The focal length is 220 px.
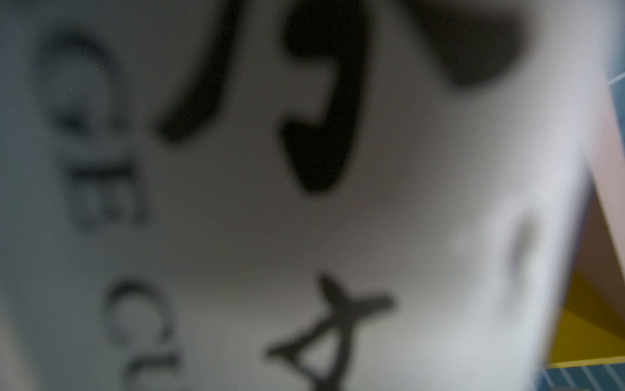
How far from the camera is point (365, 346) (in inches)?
2.55

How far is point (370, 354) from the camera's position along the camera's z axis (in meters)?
0.065

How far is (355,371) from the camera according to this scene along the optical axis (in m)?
0.065

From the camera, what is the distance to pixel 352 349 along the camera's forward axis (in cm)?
6.5

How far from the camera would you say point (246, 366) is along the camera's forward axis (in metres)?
0.063
